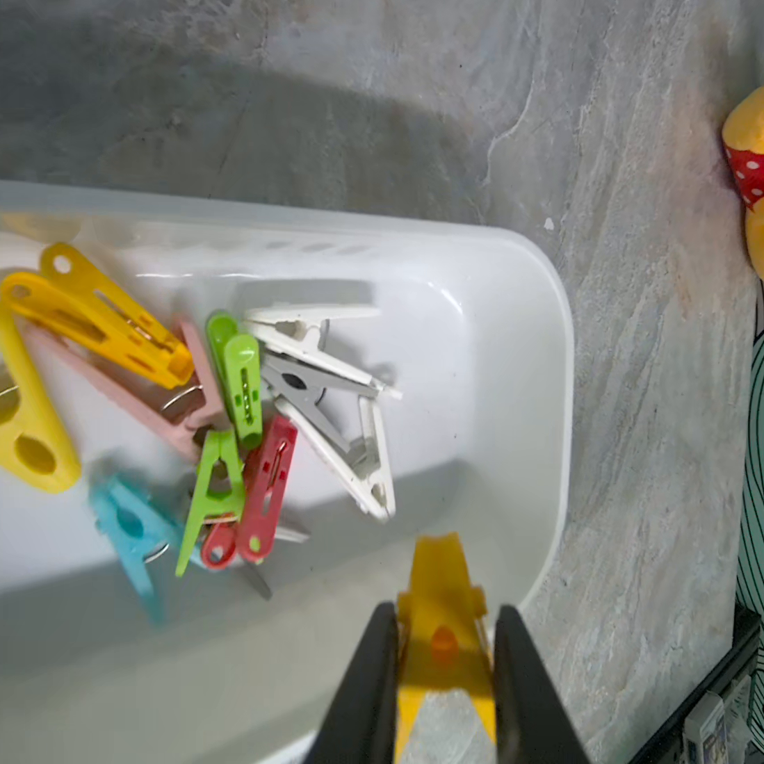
| the yellow clothespin at [69, 299] aperture needed | 0.9 inches |
| distant one of the pin at [181, 429], the yellow clothespin at [69, 299] | The pin |
